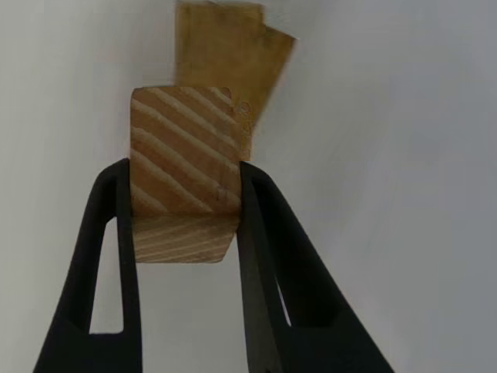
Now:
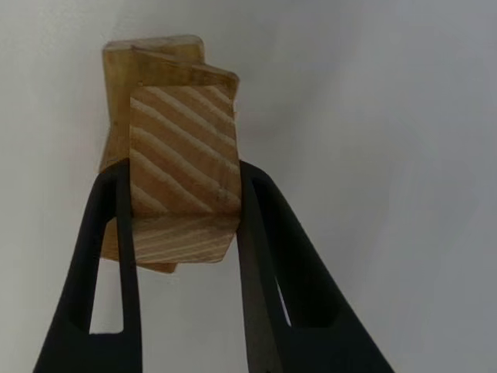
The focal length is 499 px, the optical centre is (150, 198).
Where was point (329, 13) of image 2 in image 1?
out of view
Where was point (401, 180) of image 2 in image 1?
[402, 122]
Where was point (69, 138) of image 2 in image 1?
[117, 81]
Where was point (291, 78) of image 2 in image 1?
[311, 30]
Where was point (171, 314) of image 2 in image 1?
hidden
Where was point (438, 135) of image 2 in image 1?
[435, 81]
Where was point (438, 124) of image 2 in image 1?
[436, 72]
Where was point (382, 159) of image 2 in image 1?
[387, 102]
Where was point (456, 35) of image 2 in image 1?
out of view
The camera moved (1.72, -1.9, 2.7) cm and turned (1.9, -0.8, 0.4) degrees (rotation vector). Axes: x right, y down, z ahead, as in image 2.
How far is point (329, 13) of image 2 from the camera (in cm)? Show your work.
In image 1: out of view, so can't triangulate
Depth by eye ~ 15.5 cm
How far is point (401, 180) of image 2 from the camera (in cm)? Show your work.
In image 1: (402, 122)
Lens distortion: small
Without the rotation = (402, 122) rotated by (-1.9, 0.8, -0.4) degrees = (409, 137)
Parallax in y = 137 - 180 = -43 px
Pixels from centre = 137 - 198 = -61 px
Depth = (focal length * move down - pixels from centre * move ahead) / parallax = (499 * (-1.9) - (-61) * 2.7) / (-43) = (-948.1 - (-164.7)) / (-43) = -783.4 / (-43) = 18.2 cm
